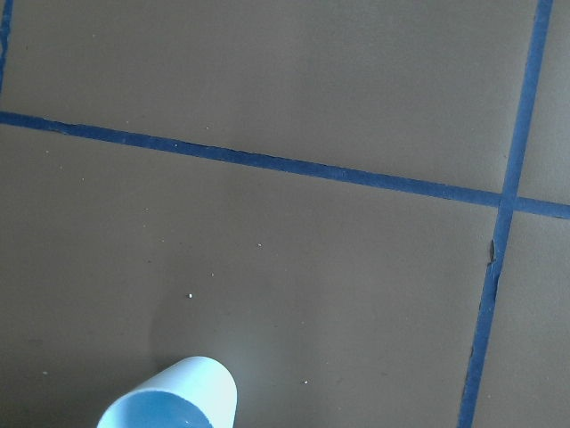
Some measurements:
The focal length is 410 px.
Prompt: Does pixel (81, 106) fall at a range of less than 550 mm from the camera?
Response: Yes

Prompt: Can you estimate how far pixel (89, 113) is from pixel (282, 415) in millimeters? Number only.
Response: 274

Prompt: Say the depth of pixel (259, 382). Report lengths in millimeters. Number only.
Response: 311

